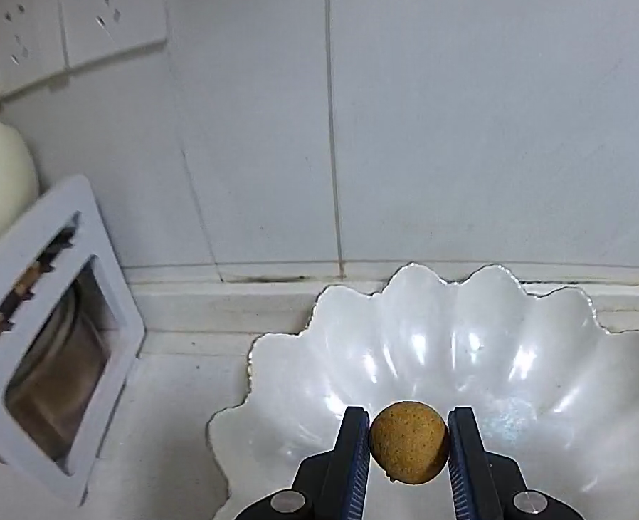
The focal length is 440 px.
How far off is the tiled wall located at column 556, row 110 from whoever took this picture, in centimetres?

Estimated at 24.7 cm.

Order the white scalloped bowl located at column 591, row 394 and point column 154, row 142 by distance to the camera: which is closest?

The white scalloped bowl located at column 591, row 394 is closer to the camera.

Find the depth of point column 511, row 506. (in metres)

Somewhere near 0.064 m.

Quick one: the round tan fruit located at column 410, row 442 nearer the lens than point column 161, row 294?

yes

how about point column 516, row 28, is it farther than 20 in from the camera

no

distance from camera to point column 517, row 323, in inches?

Roughly 11.5 in from the viewpoint.

